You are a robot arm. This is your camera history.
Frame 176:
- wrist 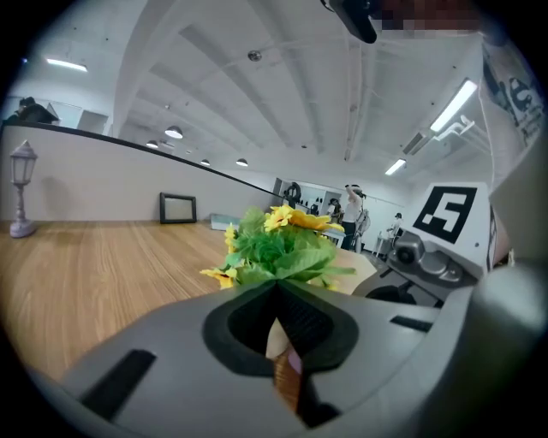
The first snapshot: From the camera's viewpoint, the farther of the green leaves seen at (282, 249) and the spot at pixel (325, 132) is the spot at pixel (325, 132).
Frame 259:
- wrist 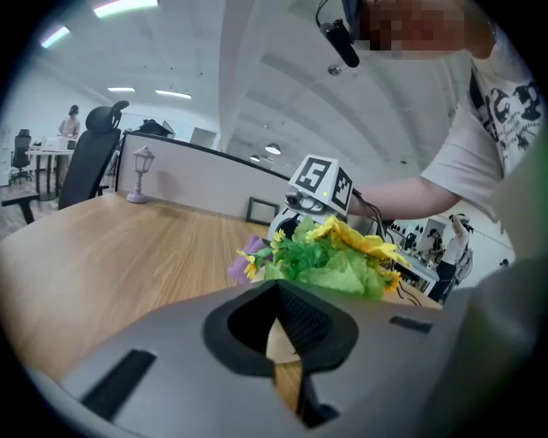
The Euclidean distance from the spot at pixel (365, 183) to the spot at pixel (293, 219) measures 6.10 meters.
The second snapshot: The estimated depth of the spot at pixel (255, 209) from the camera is 0.58 meters.
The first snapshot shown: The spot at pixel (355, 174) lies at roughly 4.46 meters from the camera.
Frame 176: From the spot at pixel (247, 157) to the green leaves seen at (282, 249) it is 6.52 meters.
